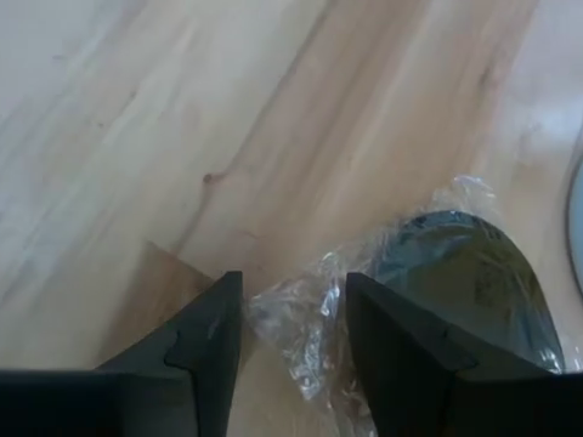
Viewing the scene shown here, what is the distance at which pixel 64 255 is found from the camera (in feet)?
0.284

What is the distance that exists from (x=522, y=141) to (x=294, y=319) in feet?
0.364

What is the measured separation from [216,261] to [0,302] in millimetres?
49

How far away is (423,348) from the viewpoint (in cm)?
6.7

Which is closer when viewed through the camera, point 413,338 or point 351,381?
point 413,338

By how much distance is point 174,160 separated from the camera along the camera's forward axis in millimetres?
99

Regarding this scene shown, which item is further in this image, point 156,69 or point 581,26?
point 581,26

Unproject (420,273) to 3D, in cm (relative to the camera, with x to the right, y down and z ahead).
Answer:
(3.8, 1.6, 11.8)

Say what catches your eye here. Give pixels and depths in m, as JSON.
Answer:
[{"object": "black disc", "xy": [467, 279], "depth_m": 0.122}]

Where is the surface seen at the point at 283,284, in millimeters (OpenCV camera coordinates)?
(-2, 18, 108)

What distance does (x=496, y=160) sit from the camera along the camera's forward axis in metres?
0.145

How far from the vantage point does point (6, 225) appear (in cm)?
8.2

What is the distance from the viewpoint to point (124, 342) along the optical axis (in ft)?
0.296

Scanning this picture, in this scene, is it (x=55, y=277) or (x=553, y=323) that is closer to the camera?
(x=55, y=277)

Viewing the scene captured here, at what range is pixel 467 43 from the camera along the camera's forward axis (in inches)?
5.70

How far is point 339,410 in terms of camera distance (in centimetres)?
10.9

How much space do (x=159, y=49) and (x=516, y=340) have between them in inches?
5.30

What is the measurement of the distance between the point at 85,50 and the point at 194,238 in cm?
5.3
